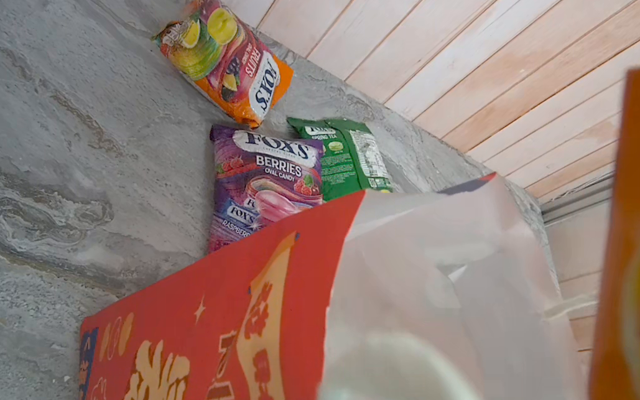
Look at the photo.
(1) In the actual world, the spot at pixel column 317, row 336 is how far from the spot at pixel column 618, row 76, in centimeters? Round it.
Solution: About 71 cm, straight-line.
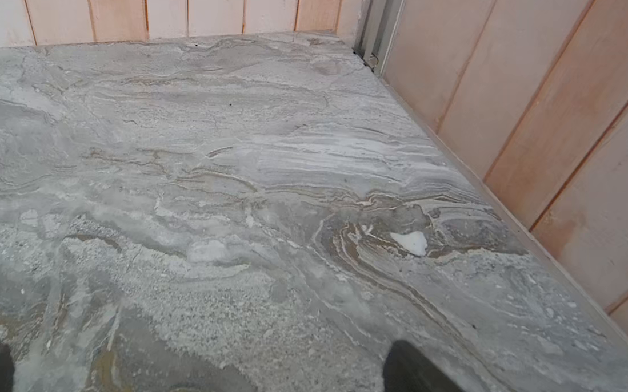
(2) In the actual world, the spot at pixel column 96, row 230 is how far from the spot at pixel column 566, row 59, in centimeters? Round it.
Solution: About 36 cm, straight-line.
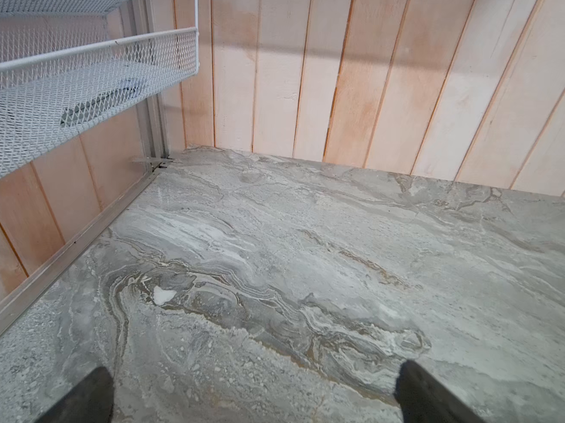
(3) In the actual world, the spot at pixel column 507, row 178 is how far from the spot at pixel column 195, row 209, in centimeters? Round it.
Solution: About 46 cm, straight-line.
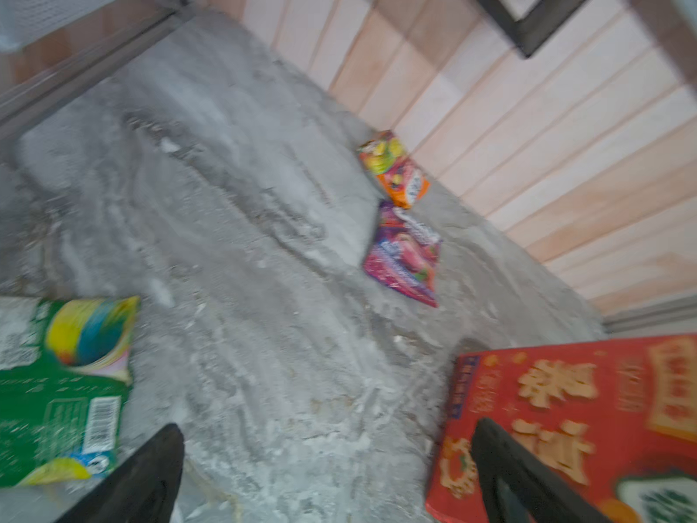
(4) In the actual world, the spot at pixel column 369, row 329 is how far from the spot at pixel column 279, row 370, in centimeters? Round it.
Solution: About 14 cm, straight-line.
